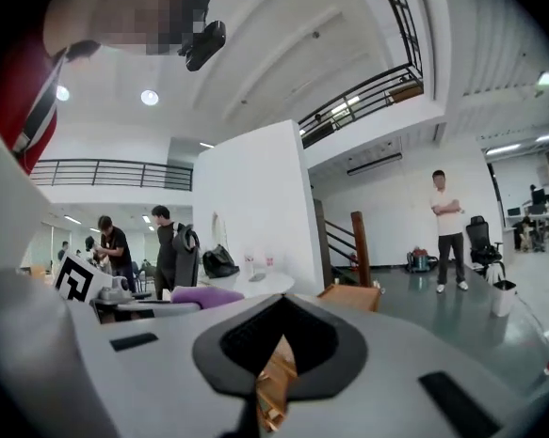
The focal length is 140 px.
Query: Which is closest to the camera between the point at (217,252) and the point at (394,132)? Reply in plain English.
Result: The point at (217,252) is the nearer one.
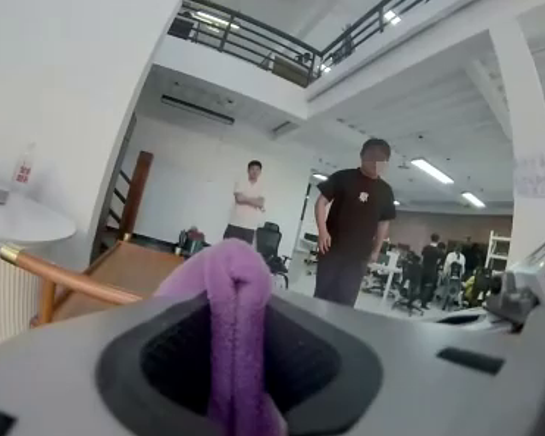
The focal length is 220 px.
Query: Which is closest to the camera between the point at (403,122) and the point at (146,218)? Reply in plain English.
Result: The point at (403,122) is the nearer one.
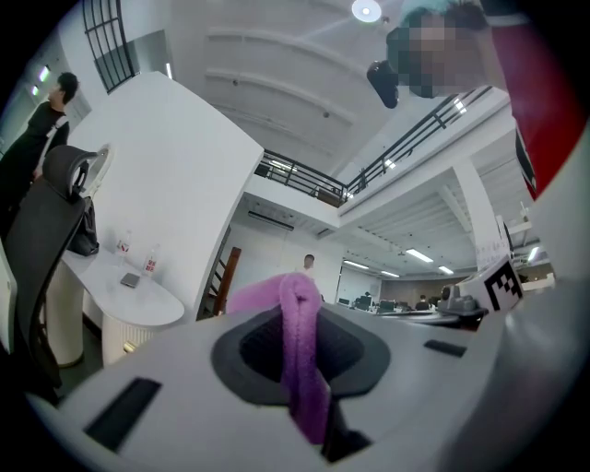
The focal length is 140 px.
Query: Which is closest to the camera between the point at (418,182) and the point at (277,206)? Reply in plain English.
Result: The point at (418,182) is the nearer one.
